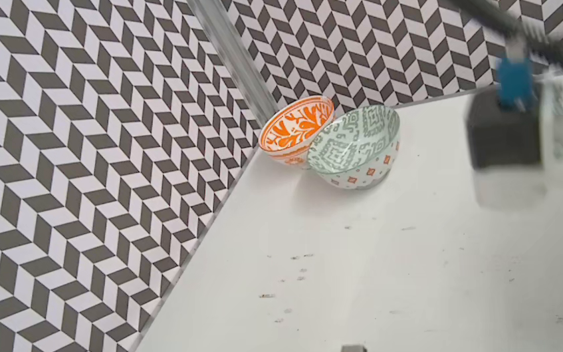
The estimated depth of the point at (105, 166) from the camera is 55.5 cm.
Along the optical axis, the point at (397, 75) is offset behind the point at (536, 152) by 49.6 cm.
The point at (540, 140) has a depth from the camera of 18.0 cm.
